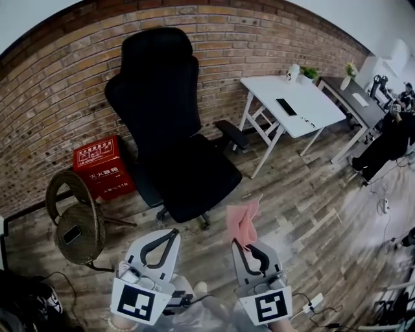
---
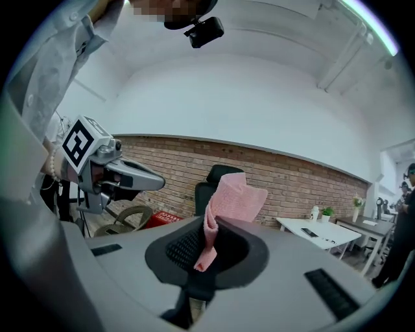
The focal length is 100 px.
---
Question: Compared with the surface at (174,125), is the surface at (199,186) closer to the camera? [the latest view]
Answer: Yep

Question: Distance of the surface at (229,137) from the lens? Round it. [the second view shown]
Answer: 104 centimeters from the camera.

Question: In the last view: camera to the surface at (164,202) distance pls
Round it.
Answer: Around 115 centimeters.

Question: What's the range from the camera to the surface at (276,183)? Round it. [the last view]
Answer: I'd estimate 101 centimeters.

